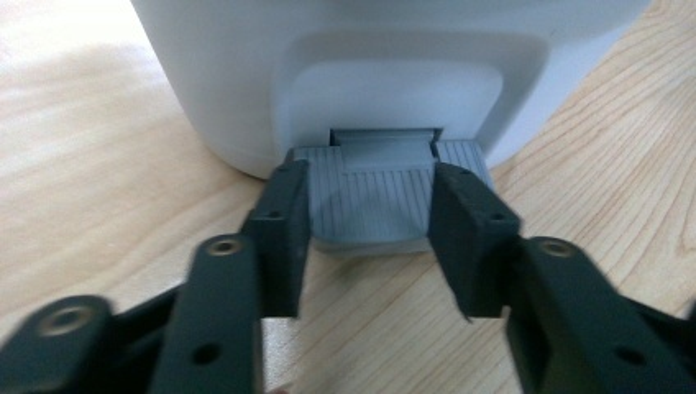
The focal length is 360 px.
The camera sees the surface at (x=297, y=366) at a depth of 4.4 inches.
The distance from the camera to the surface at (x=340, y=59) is 3.7 inches.
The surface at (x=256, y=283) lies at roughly 2.6 inches from the camera.
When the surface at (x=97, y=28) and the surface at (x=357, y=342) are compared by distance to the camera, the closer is the surface at (x=357, y=342).
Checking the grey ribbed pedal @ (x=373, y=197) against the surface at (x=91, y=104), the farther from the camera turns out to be the surface at (x=91, y=104).
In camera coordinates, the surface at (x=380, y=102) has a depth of 4.3 inches.
